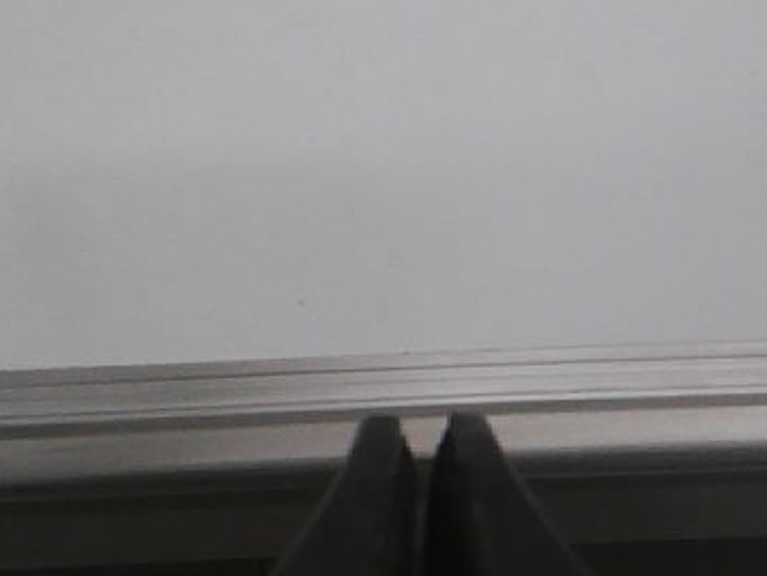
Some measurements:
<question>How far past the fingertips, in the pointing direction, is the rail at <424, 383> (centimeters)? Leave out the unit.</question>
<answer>6.3</answer>
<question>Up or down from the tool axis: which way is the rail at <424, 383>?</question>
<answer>down</answer>
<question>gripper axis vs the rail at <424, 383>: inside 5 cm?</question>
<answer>Yes</answer>
